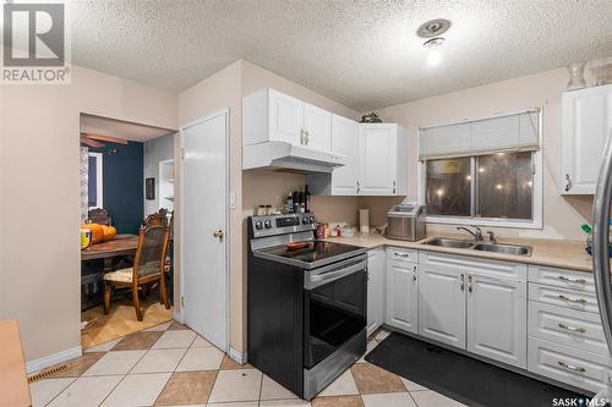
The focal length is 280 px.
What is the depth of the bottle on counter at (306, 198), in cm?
276.2
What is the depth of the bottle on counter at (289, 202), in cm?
260.0
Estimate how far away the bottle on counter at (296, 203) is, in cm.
268.4
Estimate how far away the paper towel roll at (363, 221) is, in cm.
346.5
